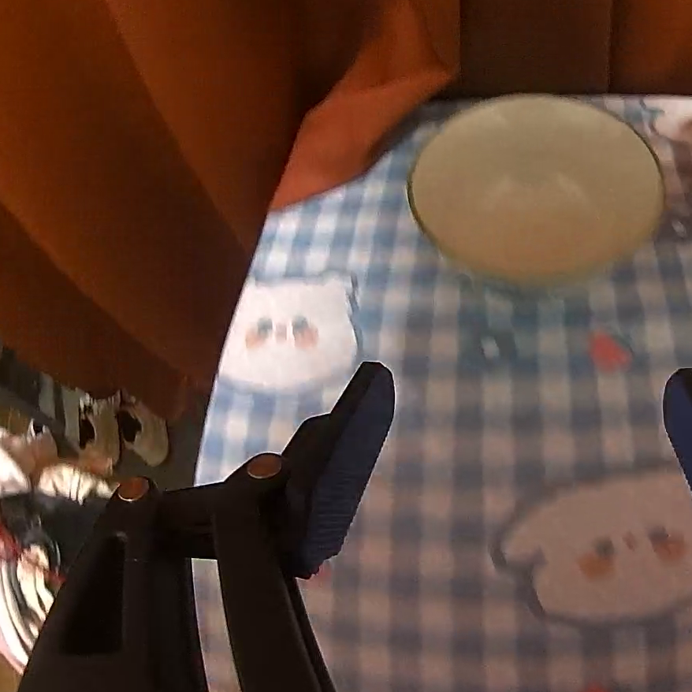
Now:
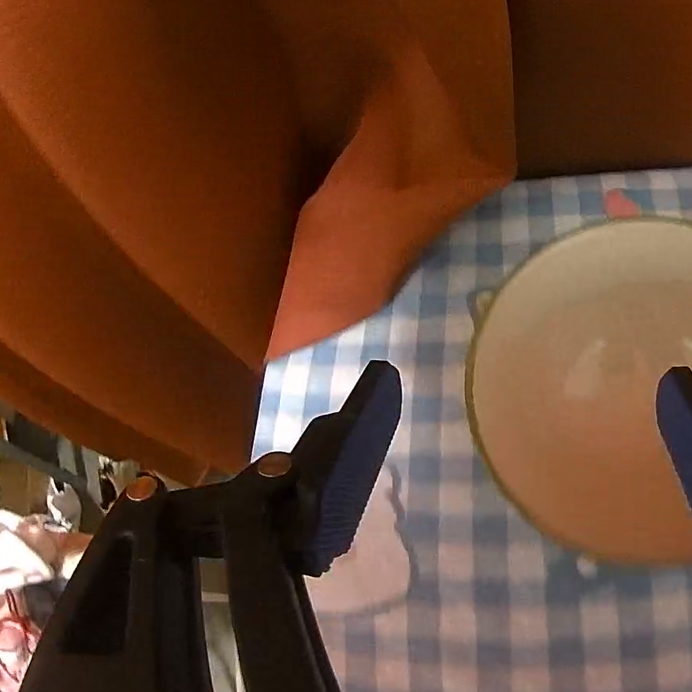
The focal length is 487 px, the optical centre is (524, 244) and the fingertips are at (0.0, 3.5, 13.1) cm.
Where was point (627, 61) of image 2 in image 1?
[543, 4]
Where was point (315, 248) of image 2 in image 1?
[313, 136]
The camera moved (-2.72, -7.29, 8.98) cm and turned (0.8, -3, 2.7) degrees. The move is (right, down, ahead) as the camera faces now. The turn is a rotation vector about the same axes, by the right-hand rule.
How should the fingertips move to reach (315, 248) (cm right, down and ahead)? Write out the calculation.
Match in image 1: (313, 136)
Lens distortion: too large to triangulate
Depth by eye: about 25.3 cm
Right of the camera: about -11.6 cm
Down from the camera: about 0.3 cm
Offset = (right, down, depth) - fingertips = (-11.6, 0.3, 25.3) - (0.0, 3.5, 13.1) = (-11.6, -3.2, 12.2) cm
Between the fingers? no
